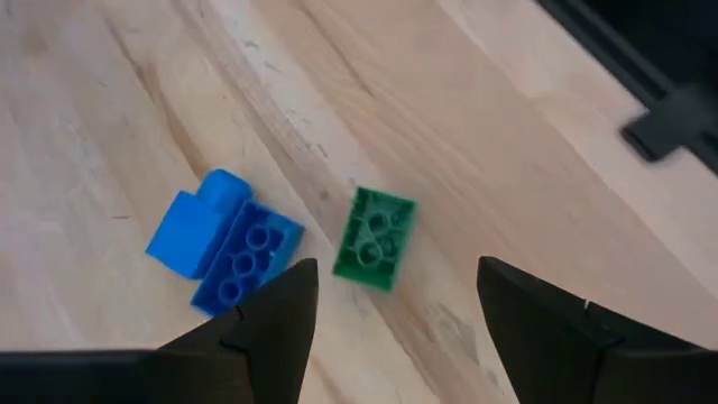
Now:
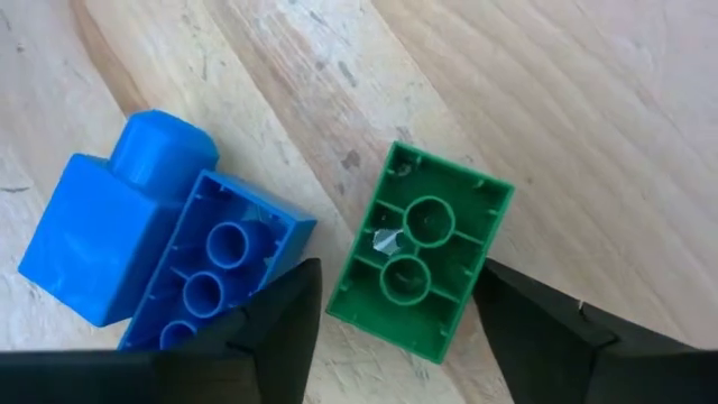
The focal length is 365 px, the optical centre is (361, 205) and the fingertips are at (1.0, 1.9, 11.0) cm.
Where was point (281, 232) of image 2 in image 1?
[286, 232]
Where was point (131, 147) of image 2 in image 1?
[209, 188]
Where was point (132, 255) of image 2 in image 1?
[209, 241]
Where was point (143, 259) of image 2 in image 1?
[213, 245]
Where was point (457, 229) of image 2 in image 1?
[391, 225]
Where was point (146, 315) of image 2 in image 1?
[210, 278]
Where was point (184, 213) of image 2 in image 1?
[235, 222]
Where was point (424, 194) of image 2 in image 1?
[375, 211]
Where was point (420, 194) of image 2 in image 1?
[372, 211]
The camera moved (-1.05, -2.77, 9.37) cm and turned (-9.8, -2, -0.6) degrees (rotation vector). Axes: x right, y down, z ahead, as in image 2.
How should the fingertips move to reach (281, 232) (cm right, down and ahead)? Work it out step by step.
Match in image 1: (286, 232)
Lens distortion: small
Without the rotation = (286, 232) rotated by (9.8, 2, 0.6) degrees = (299, 169)
Disparity in y = 169 - 232 = -63 px
Pixels from centre = 169 - 205 = -36 px
Depth = (focal length × move down - pixels from centre × move ahead) / disparity = (365 × (-2.77) - (-36) × 9.37) / (-63) = (-1011.05 - (-337.32)) / (-63) = -673.73 / (-63) = 10.7 cm
Right of the camera = (x - centre x) × depth / focal length = (281 - 361) × 10.7 / 365 = -2.3 cm
Down from the camera = (y - centre y) × depth / focal length = (232 - 205) × 10.7 / 365 = 0.8 cm
Offset = (right, down, depth) - fingertips = (-2.3, 0.8, 10.7) - (1.0, 1.9, 11.0) = (-3.3, -1.1, -0.3) cm
Between the fingers? maybe
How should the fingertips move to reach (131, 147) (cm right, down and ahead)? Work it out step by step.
Match in image 1: (209, 188)
Lens distortion: small
Without the rotation = (209, 188) rotated by (9.8, 2, 0.6) degrees = (221, 123)
Disparity in x = 221 - 131 = 90 px
Pixels from centre = 221 - 361 = -140 px
Depth = (focal length × move right - pixels from centre × move ahead) / disparity = (365 × (-1.05) - (-140) × 9.37) / 90 = (-383.25 - (-1311.8)) / 90 = 928.55 / 90 = 10.3 cm
Right of the camera = (x - centre x) × depth / focal length = (131 - 361) × 10.3 / 365 = -6.5 cm
Down from the camera = (y - centre y) × depth / focal length = (147 - 205) × 10.3 / 365 = -1.6 cm
Offset = (right, down, depth) - fingertips = (-6.5, -1.6, 10.3) - (1.0, 1.9, 11.0) = (-7.5, -3.5, -0.7) cm
Between the fingers? no
